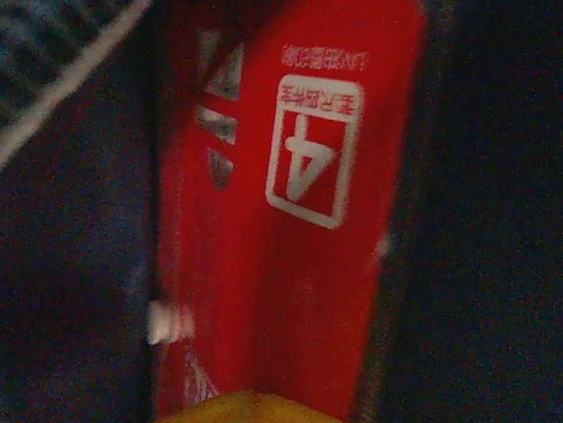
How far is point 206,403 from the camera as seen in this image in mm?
83

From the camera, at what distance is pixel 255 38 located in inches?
4.18

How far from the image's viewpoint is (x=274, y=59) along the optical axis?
0.103 m

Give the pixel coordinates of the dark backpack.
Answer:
[531,297]

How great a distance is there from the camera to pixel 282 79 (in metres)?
0.103

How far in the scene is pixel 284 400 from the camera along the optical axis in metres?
0.085
